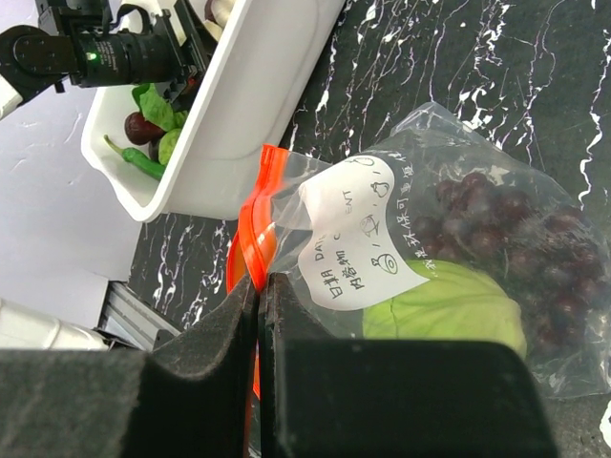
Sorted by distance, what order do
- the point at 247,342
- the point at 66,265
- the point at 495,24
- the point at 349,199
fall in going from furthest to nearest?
the point at 66,265 → the point at 495,24 → the point at 349,199 → the point at 247,342

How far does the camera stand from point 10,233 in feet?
2.141

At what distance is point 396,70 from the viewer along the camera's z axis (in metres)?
0.438

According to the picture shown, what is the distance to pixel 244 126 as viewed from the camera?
0.470 m

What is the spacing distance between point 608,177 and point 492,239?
0.097 meters

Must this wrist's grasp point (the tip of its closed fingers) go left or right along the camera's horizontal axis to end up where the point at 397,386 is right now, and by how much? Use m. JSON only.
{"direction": "right", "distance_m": 0.023}

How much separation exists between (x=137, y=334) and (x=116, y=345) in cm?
17.5

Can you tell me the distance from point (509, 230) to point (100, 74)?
16.93 inches

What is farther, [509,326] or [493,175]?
[493,175]

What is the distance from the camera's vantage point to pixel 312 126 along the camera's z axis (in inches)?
19.91

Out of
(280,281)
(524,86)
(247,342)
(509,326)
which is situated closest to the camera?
(247,342)

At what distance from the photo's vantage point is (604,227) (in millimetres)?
295

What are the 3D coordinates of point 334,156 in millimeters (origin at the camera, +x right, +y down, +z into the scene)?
(32, -83, 473)

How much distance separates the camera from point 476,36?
385 mm

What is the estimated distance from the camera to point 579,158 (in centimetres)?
31.3

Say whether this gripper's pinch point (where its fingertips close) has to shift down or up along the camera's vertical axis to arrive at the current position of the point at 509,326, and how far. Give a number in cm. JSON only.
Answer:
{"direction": "down", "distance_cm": 3.6}

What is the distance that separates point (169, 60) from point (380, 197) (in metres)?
0.423

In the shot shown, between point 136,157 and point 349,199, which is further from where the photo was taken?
point 136,157

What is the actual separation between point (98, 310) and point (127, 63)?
52.1cm

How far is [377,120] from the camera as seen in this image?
44.2 cm

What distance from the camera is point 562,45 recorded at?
13.21 inches

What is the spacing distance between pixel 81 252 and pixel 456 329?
2.341 ft

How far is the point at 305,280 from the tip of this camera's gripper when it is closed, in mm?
16

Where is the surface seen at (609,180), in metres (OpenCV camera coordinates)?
(0.212, -0.034, 0.298)

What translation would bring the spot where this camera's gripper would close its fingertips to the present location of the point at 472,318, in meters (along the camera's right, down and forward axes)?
(0.107, 0.030, 0.082)

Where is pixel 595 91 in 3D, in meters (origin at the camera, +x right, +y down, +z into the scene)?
(0.213, -0.102, 0.315)

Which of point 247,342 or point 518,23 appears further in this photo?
point 518,23
